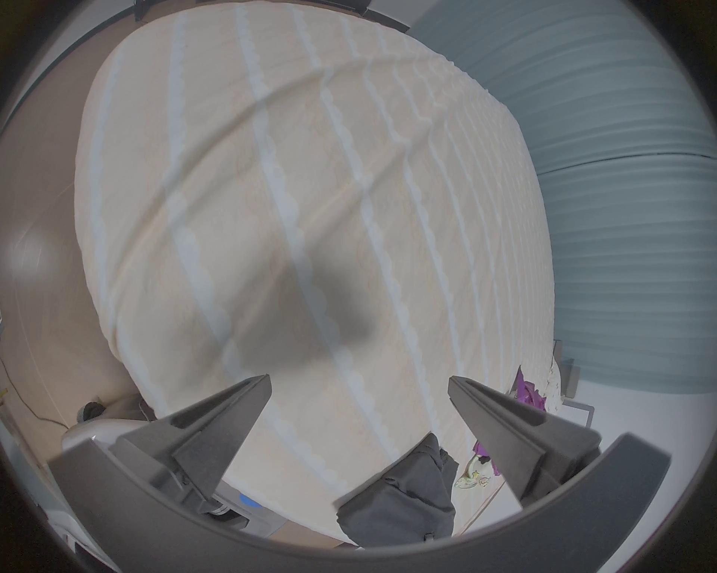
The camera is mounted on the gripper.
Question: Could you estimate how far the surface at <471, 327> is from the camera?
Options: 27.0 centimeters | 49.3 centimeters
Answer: 27.0 centimeters

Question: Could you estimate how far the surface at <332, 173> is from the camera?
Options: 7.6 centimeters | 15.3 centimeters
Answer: 15.3 centimeters

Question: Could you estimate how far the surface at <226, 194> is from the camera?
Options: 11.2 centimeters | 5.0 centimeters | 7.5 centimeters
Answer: 11.2 centimeters

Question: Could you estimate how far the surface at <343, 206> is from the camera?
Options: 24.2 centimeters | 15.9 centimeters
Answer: 15.9 centimeters

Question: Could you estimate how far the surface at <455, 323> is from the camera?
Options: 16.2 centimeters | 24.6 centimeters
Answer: 24.6 centimeters

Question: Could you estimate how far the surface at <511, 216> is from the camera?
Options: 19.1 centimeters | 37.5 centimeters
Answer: 37.5 centimeters

